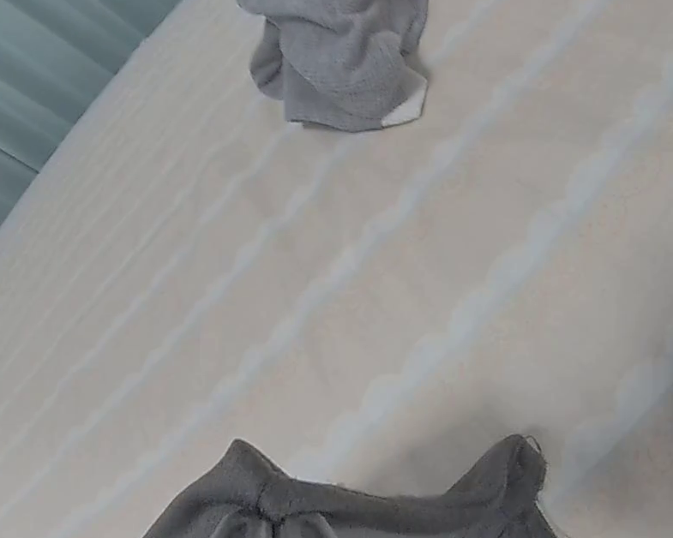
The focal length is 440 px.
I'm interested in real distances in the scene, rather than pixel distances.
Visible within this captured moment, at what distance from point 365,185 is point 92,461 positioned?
30.3 centimetres

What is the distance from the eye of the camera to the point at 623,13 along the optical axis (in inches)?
8.82

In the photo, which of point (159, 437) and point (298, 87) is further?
point (298, 87)

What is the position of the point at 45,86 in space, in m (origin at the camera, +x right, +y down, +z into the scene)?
(-0.885, -0.586, 1.143)

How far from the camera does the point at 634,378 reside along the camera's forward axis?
0.506ft

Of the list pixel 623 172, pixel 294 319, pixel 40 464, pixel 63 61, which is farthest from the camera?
pixel 63 61

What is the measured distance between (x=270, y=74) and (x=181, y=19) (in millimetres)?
597

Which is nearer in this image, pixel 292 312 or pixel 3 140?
pixel 292 312

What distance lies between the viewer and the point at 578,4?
0.247m

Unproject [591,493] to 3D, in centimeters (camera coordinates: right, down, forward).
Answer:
(9.6, 8.0, 14.4)

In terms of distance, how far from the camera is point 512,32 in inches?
10.57

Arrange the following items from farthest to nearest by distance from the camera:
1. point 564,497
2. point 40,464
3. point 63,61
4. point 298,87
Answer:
point 63,61
point 40,464
point 298,87
point 564,497

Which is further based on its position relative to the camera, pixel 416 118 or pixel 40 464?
pixel 40 464

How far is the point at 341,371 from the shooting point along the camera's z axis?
0.747ft

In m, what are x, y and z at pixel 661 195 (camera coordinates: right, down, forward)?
(0.144, -0.032, 0.176)

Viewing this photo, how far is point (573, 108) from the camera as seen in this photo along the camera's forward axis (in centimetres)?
21.9

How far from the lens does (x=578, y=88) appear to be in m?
0.223

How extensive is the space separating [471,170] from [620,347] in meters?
0.121

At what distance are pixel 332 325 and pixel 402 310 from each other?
42mm

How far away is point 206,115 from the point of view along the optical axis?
47.3cm

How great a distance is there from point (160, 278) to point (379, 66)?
252 mm

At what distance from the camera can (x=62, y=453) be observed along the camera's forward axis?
34.1cm

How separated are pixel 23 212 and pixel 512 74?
1119 millimetres
